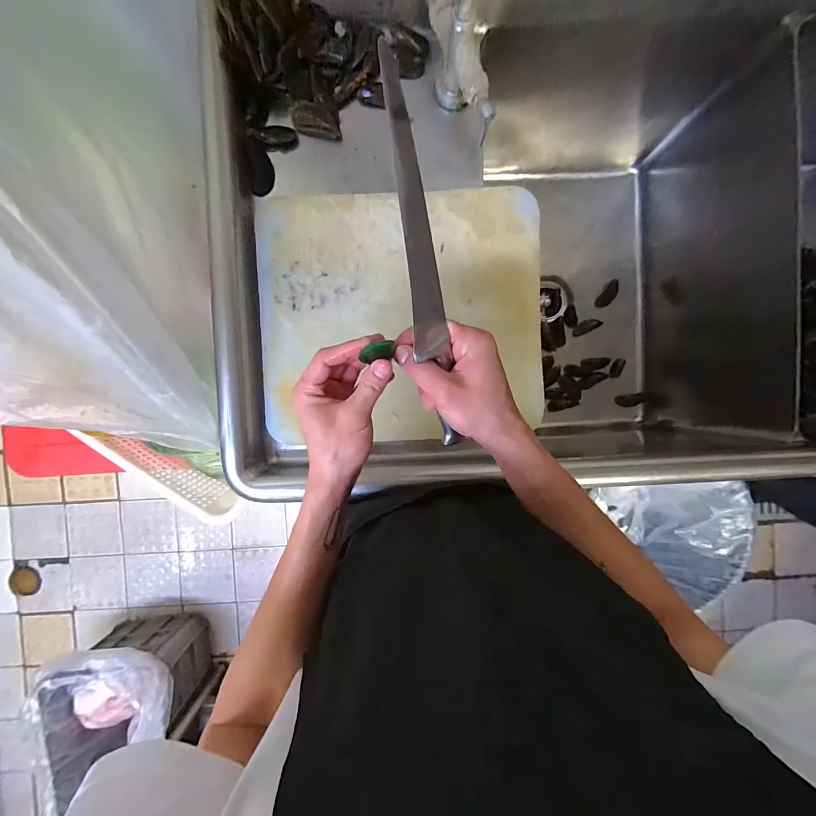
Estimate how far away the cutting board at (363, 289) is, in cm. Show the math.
Opposite edges: (260, 317), (540, 317)
Actual size across the view ~ 39.7 cm
Apparent size = 540 - 260 = 280 px
Focal length ~ 370 px
Distance from the camera = focal length * actual size / apparent size = 370 * 39.7 / 280 = 52.5 cm
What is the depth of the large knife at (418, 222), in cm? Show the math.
Opposite edges: (379, 36), (436, 362)
Actual size across the view ~ 26.7 cm
Apparent size = sqrt((436 - 379)**2 + (362 - 36)**2) = 331 px
Distance from the camera = focal length * actual size / apparent size = 370 * 26.7 / 331 = 29.8 cm
